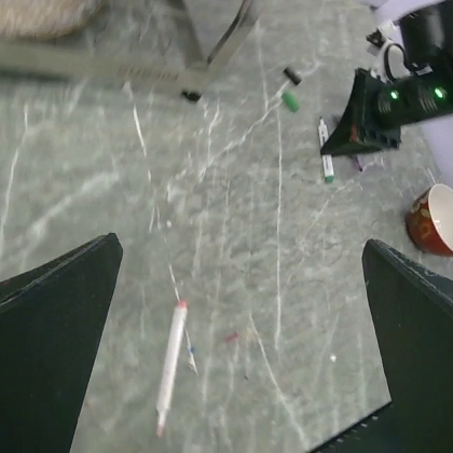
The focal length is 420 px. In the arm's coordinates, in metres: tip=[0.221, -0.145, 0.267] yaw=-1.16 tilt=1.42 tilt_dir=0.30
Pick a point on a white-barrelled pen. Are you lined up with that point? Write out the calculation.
White-barrelled pen: pixel (180, 310)
Where the gripper would land, going straight down: (58, 343)
Gap right in the picture ≈ 0.098 m
Gap up in the picture ≈ 0.040 m
Picture right, in the arm's axes = (cos(yaw), sin(yaw)) = (cos(-1.16), sin(-1.16)) = (0.399, -0.917)
Picture up, in the arm's axes = (-sin(yaw), cos(yaw)) = (0.917, 0.399)
Move = gap right · picture right + gap up · picture up = 0.098 · (0.399, -0.917) + 0.040 · (0.917, 0.399) = (0.076, -0.074) m
Target = tip + move = (0.221, -0.145) + (0.076, -0.074) = (0.297, -0.219) m
Distance to move = √(0.076² + (-0.074)²) = 0.106 m
Lined up (within 0.02 m)? 0.106 ≥ 0.02, so no
